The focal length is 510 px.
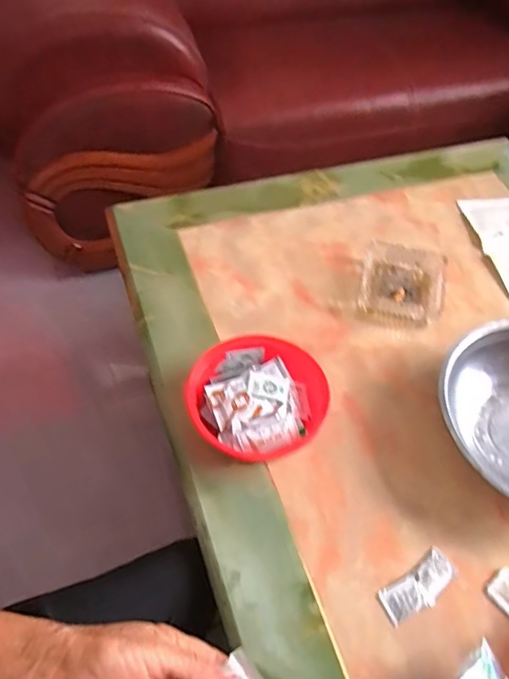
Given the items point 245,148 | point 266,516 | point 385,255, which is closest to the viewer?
point 266,516

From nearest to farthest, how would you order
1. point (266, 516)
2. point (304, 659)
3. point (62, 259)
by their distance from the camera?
point (304, 659) < point (266, 516) < point (62, 259)

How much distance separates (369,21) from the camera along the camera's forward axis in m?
1.571

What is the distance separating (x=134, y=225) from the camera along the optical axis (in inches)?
33.59

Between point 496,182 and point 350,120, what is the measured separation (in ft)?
1.551

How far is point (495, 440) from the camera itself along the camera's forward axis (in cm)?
64.3

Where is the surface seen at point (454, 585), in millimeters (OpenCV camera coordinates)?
(217, 267, 531)

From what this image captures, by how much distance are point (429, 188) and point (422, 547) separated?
63.4 cm

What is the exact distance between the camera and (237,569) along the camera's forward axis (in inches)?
21.17

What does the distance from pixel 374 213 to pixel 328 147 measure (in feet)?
1.588

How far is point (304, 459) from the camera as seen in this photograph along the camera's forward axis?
0.624 metres

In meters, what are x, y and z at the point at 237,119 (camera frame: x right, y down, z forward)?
(-0.040, -0.505, 1.259)

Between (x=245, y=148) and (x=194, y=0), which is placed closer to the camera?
(x=245, y=148)

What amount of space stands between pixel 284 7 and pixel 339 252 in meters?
1.073

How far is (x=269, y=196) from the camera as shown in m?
0.914

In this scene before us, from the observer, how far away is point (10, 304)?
1.427m

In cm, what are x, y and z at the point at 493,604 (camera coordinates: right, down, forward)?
(25.6, 28.3, 51.9)

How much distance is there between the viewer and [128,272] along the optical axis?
2.597 feet

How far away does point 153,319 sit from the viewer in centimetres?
74.6

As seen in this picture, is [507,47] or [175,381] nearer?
[175,381]

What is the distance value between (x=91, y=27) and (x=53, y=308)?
25.95 inches

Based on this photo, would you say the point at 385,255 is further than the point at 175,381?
Yes

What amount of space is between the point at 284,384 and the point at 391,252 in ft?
1.042
